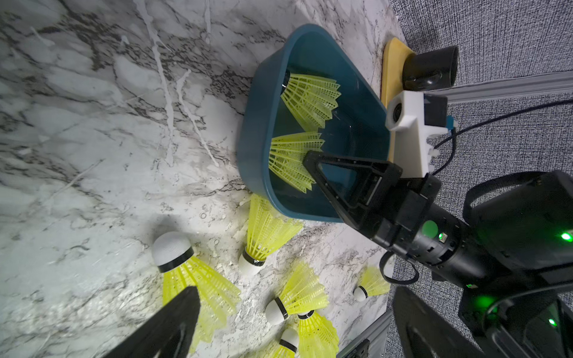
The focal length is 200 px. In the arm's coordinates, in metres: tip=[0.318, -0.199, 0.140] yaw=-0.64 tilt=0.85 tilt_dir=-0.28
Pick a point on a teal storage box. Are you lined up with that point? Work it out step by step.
Teal storage box: pixel (355, 133)
Where the gripper would land, going straight down: (189, 222)
Error right in the image ≈ 0.271 m
Error up in the image ≈ 0.076 m
Image right, in the arm's axes = (cos(yaw), sin(yaw)) = (cos(-0.64), sin(-0.64)) = (0.802, -0.597)
Image up, in the arm's axes = (-sin(yaw), cos(yaw)) = (0.597, 0.802)
Move = error right × image right + error up × image up = 0.271 × (0.802, -0.597) + 0.076 × (0.597, 0.802) = (0.263, -0.101) m
Goal = tip + move = (0.318, -0.199) + (0.263, -0.101) = (0.581, -0.300) m
Distance to move = √(0.263² + (-0.101)²) = 0.282 m
Lined up (within 0.02 m)? 0.282 ≥ 0.02, so no
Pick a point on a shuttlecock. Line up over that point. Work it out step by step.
Shuttlecock: pixel (186, 271)
Where the gripper would land, going straight down: (189, 222)
Error right in the image ≈ -0.016 m
Error up in the image ≈ -0.026 m
Image right, in the arm's axes = (cos(yaw), sin(yaw)) = (cos(-0.64), sin(-0.64)) = (0.802, -0.597)
Image up, in the arm's axes = (-sin(yaw), cos(yaw)) = (0.597, 0.802)
Move = error right × image right + error up × image up = -0.016 × (0.802, -0.597) + (-0.026) × (0.597, 0.802) = (-0.028, -0.011) m
Goal = tip + move = (0.318, -0.199) + (-0.028, -0.011) = (0.290, -0.210) m
Distance to move = √((-0.028)² + (-0.011)²) = 0.030 m
Already lined up (within 0.02 m)? 0.030 ≥ 0.02, so no
